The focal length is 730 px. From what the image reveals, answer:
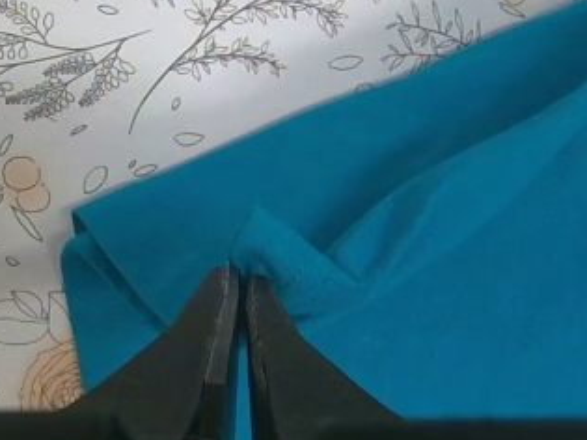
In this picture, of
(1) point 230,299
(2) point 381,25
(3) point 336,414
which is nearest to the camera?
(3) point 336,414

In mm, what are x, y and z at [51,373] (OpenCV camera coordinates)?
(-74, 47, 220)

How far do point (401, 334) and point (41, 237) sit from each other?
123mm

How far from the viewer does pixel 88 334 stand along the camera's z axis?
220mm

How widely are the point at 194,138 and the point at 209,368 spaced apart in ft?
0.452

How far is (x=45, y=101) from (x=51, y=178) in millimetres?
22

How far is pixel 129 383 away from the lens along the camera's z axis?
0.087 m

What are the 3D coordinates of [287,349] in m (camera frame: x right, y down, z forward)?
(-0.001, 0.018, 0.100)

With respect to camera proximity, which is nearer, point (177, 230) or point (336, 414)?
point (336, 414)

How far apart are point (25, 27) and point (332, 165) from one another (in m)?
0.100

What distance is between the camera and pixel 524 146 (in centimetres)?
23.4

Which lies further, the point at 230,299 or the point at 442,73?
the point at 442,73

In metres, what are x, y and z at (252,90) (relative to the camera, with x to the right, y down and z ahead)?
(-0.013, -0.040, 0.226)

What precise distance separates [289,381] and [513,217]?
0.612 feet

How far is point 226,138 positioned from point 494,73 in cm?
9.1

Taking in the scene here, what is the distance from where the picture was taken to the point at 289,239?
6.10 inches

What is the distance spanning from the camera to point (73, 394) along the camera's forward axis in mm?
223

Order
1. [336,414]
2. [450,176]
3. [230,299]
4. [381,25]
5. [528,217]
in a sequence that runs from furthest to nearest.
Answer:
1. [528,217]
2. [381,25]
3. [450,176]
4. [230,299]
5. [336,414]

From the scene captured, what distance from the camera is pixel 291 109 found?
0.755ft

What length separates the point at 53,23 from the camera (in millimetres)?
205

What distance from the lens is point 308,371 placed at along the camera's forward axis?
0.092 m

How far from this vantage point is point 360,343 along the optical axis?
0.816 feet

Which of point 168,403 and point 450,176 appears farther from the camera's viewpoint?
point 450,176
